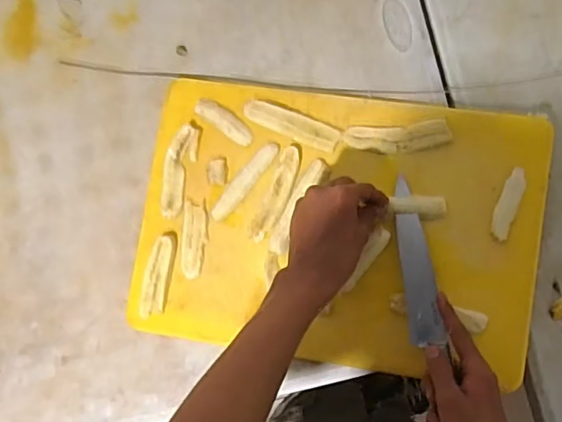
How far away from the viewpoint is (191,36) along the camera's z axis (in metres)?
0.668

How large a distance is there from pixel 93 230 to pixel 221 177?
0.169m

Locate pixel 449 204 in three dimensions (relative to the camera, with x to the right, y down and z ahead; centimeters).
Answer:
(18.7, -0.6, 54.9)

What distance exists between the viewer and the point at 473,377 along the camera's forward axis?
1.513ft

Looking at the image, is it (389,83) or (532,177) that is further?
(389,83)

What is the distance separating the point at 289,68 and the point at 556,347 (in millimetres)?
438

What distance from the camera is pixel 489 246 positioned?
0.528 metres

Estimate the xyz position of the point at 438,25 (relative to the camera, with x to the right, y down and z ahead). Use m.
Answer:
(0.187, -0.213, 0.598)

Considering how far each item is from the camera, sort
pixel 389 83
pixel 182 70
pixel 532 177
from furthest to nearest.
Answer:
pixel 182 70 > pixel 389 83 > pixel 532 177

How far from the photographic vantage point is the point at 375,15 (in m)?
0.607

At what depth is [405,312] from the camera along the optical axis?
1.772ft

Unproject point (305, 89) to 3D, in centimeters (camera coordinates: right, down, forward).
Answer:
(3.4, -13.9, 61.7)

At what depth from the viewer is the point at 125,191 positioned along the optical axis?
0.661 metres

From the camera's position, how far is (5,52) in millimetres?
716

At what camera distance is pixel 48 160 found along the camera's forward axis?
688mm

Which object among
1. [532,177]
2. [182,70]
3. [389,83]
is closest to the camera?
[532,177]

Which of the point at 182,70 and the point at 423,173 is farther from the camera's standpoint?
the point at 182,70

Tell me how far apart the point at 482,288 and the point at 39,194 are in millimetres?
529

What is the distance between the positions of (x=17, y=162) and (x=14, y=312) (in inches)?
7.02

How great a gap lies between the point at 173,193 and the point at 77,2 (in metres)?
0.274

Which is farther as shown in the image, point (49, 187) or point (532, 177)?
point (49, 187)

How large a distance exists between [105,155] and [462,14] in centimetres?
45.2

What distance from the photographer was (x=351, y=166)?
1.919 feet
